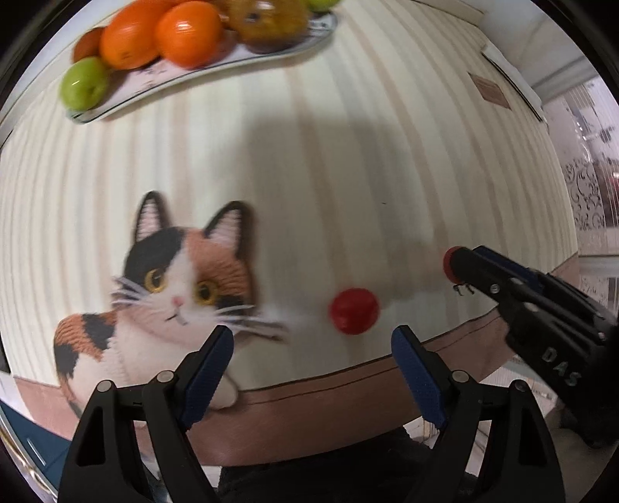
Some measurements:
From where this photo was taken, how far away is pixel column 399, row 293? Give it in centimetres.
16.1cm
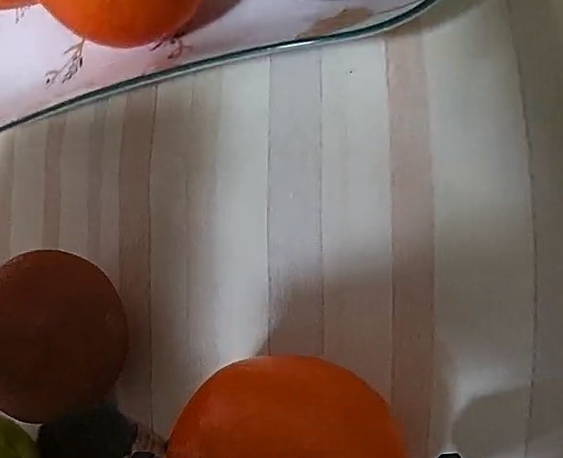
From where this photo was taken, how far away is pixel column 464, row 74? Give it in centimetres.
13.8cm
